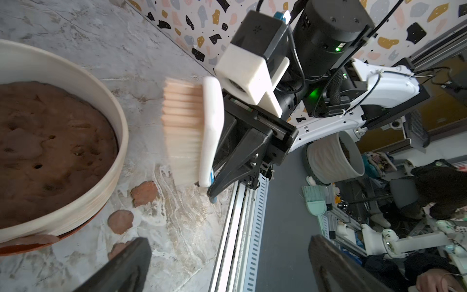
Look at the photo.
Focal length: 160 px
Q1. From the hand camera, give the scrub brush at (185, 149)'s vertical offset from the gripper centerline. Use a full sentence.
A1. Seen from the wrist camera, the scrub brush at (185, 149) sits off the gripper axis vertically, at 4.9 centimeters up.

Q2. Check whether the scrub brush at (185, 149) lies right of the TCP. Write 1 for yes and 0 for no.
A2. 0

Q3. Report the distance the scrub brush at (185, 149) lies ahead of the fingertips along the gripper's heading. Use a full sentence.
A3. Along the tool axis, the scrub brush at (185, 149) sits beyond the tool tip by 1.8 centimeters.

